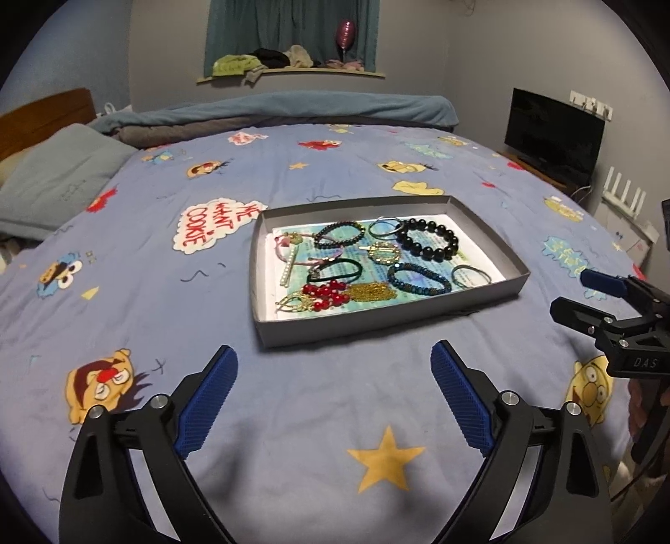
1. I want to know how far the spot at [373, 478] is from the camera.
13.0cm
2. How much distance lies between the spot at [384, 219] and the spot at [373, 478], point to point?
31.8cm
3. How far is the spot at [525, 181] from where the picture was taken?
59.3cm
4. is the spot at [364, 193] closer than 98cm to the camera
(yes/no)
yes
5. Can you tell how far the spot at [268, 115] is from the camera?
92.2cm
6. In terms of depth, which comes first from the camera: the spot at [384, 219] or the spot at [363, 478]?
the spot at [363, 478]
